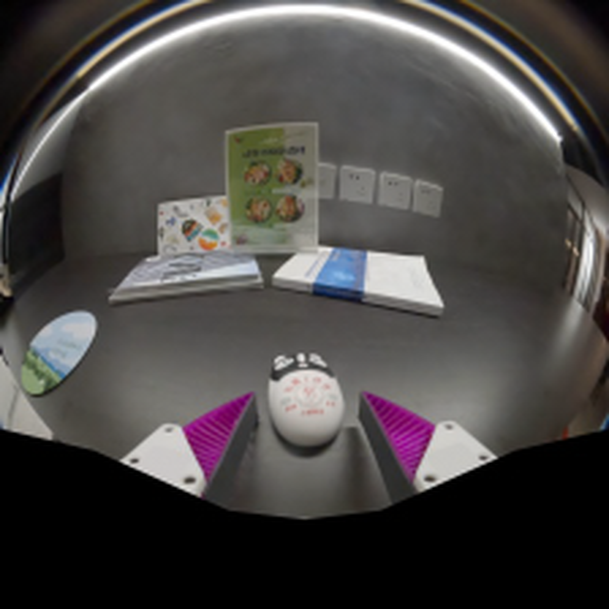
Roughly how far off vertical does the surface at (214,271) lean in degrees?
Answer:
85°
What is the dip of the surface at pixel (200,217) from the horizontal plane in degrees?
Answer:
74°
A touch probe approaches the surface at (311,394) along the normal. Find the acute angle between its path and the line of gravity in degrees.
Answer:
10°
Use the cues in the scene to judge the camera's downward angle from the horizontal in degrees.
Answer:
28°
